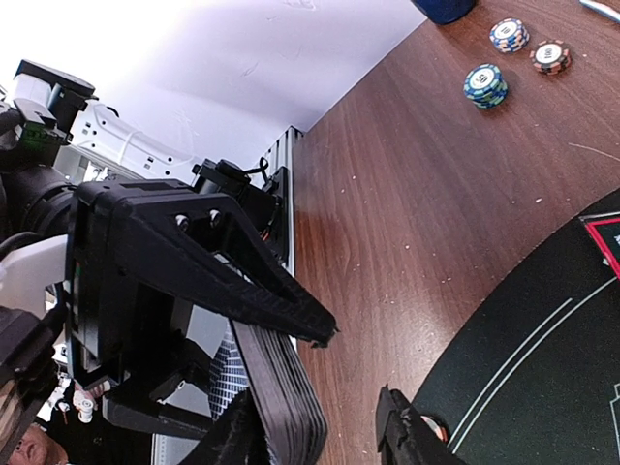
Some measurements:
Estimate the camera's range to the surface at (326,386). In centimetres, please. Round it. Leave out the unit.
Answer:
30
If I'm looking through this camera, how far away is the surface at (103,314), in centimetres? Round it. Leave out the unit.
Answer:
10
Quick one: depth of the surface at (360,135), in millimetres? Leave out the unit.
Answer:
431
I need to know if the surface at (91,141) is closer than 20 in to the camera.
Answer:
Yes.
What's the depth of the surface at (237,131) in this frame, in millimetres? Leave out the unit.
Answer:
651
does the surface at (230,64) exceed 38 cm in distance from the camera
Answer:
Yes.
